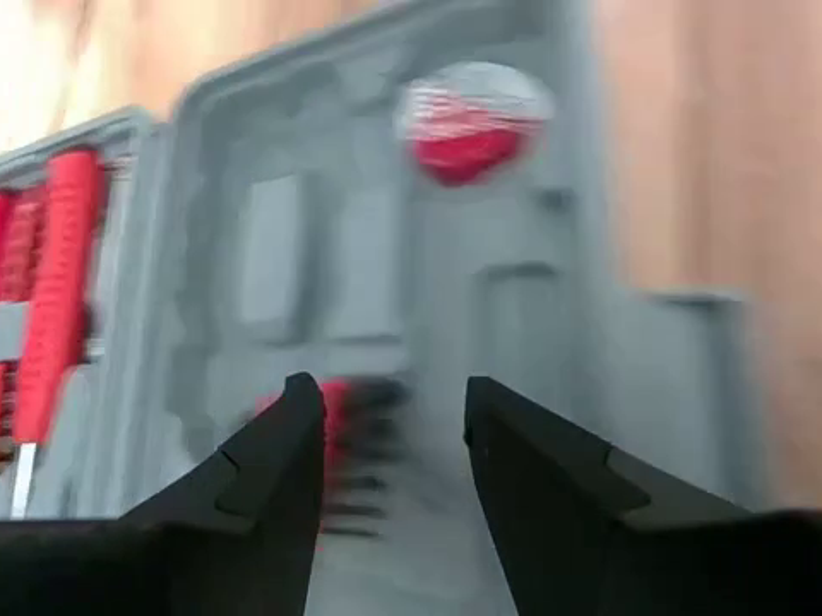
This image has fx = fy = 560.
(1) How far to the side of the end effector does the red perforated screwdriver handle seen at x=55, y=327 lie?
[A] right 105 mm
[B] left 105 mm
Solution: B
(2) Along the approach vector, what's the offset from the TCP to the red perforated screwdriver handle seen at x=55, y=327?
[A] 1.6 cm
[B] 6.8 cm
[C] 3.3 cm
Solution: B
